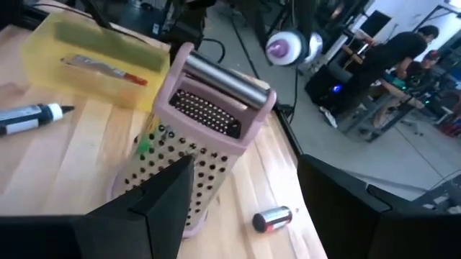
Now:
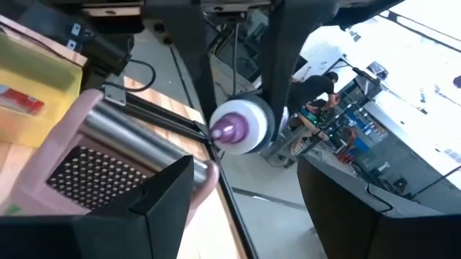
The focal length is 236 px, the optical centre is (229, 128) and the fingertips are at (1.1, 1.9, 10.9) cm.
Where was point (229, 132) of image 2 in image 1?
[277, 48]
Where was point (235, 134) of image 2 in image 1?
[280, 50]
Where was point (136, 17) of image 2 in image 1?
out of view
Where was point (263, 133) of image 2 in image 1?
[298, 51]
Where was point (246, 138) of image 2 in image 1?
[287, 54]
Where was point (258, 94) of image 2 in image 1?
[297, 28]
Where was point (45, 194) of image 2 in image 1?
[169, 108]
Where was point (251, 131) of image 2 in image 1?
[290, 49]
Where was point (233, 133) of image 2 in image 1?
[279, 49]
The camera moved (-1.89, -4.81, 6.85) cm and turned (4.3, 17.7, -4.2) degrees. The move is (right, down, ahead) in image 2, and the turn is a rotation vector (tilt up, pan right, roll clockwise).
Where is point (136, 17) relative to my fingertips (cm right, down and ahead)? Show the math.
Match in image 1: out of view, so can't triangulate
Depth ≈ 14.9 cm
Right of the camera ≈ -6.0 cm
Down from the camera ≈ -7.1 cm
Offset = (right, down, depth) − fingertips = (-6.0, -7.1, 14.9) − (1.1, 1.9, 10.9) = (-7.1, -9.0, 4.0) cm
Between the fingers? no
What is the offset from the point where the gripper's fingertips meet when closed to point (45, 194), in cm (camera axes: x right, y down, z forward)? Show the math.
Match in image 1: (169, 108)
Lens distortion: small
With the camera's turn undone = (169, 108) rotated by (-4.3, -17.7, 4.2) degrees = (84, 116)
Parallax in y = 116 − 194 = -78 px
Pixels from centre = 116 − 128 = -12 px
Depth = (focal length × move down − pixels from centre × move ahead) / parallax = (236 × (-4.81) − (-12) × 6.85) / (-78) = (-1135.16 − (-82.2)) / (-78) = -1052.96 / (-78) = 13.5 cm
Right of the camera ≈ -10.7 cm
Down from the camera ≈ 3.9 cm
Offset = (right, down, depth) − fingertips = (-10.7, 3.9, 13.5) − (1.1, 1.9, 10.9) = (-11.8, 2.0, 2.6) cm
Between the fingers? no
